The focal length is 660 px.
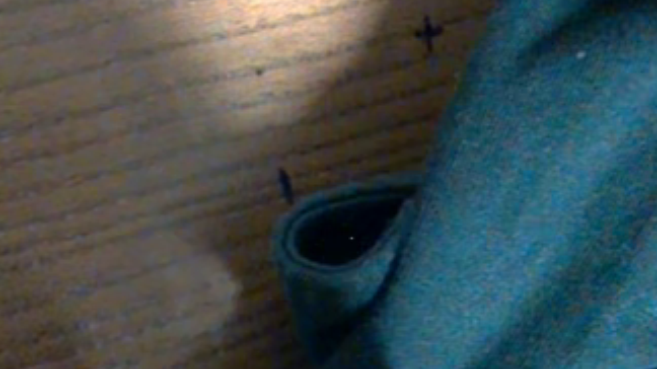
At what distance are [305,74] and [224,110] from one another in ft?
0.051

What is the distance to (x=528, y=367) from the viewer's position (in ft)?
0.342

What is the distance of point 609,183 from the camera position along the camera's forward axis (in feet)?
0.363

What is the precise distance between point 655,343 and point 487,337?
0.029 metres

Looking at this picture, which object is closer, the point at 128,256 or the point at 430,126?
the point at 128,256

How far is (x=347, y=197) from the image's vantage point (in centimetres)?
11.0

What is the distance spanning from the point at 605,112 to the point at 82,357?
3.45 inches

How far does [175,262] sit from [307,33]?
4.3 cm

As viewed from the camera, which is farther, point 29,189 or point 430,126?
point 430,126

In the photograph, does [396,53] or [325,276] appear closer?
[325,276]

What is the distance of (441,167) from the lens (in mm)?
99

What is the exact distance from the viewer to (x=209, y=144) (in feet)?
0.330

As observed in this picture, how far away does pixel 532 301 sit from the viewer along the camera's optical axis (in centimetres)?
10.5

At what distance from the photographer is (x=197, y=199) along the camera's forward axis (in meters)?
0.100

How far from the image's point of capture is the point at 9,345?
8.6cm

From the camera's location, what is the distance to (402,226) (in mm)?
99

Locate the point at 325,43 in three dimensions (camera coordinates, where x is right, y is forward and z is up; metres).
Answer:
(-0.001, 0.111, 0.023)

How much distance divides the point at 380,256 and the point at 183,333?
3.2cm

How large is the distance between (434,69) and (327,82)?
0.072 ft

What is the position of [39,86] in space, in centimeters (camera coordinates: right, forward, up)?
(-4.0, 8.8, 1.4)

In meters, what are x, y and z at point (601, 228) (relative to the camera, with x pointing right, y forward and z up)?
(0.042, 0.110, -0.007)
